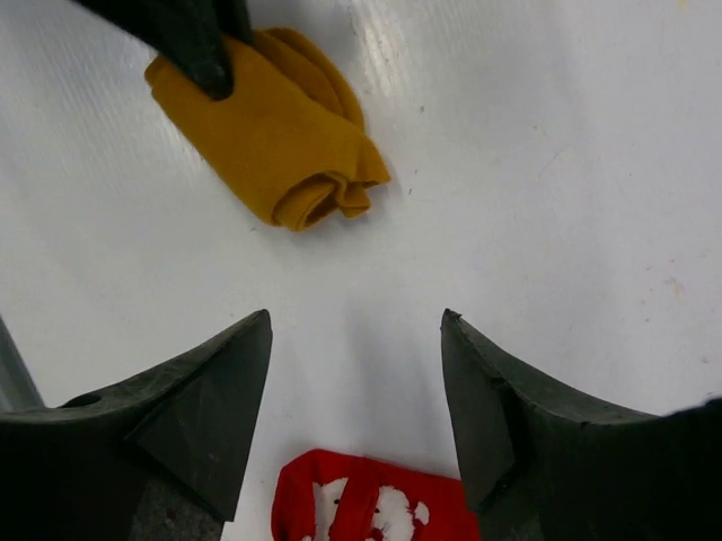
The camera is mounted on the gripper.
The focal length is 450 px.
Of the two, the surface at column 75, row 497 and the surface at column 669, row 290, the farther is the surface at column 669, row 290.
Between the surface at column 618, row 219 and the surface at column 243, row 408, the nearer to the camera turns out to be the surface at column 243, row 408.
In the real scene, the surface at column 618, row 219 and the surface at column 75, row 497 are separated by 24.5 cm, point to point.
